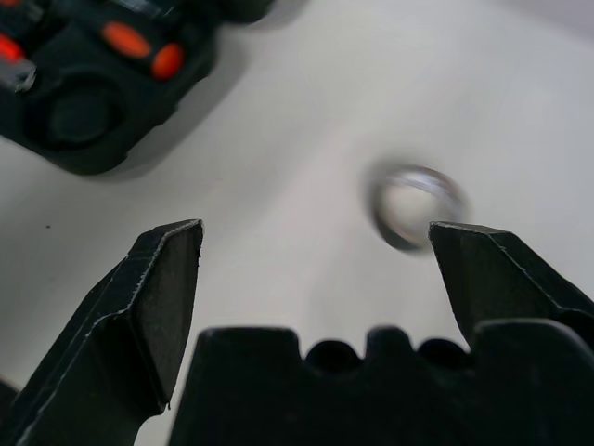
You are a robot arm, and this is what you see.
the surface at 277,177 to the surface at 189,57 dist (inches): 3.7
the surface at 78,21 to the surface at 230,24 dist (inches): 3.8
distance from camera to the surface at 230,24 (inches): 10.2
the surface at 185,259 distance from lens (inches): 3.5
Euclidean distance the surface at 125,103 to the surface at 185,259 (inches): 6.6
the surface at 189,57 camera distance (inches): 9.1
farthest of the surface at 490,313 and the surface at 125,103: surface at 125,103
